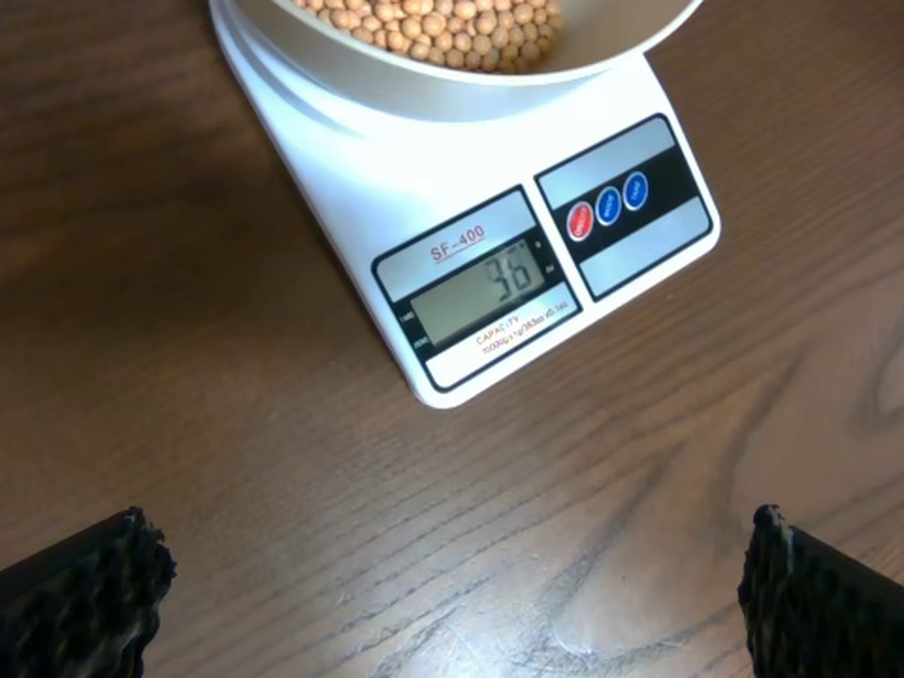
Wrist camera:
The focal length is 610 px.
what's the camera-frame offset from the display at (x=500, y=281) to the scale at (x=507, y=223) (left/right, up/down, forward/back)? A rough figure will do.
3 mm to the right, then 22 mm up, then 1 mm forward.
Is the display less than 33 mm wide from edge to edge? Answer yes or no.
Yes.
